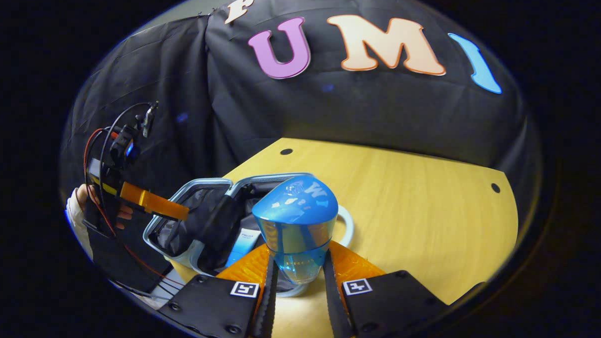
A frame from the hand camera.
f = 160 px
Estimate the true distance between the yellow wooden table at (420, 197) and the tube at (243, 239). Round it.

Around 45 cm.

Estimate the true distance between the blue cap at (295, 222) and the spot at (264, 52). Round it.

Around 76 cm.

Estimate the true distance between the spot at (290, 140) and the suitcase at (188, 189). Round it.

Around 53 cm.

Estimate the true distance between the white handle at (348, 226) and the spot at (346, 215). Round it.

Around 3 cm.

Estimate the true distance between the spot at (266, 290) and the spot at (372, 245). Round it.

Around 28 cm.

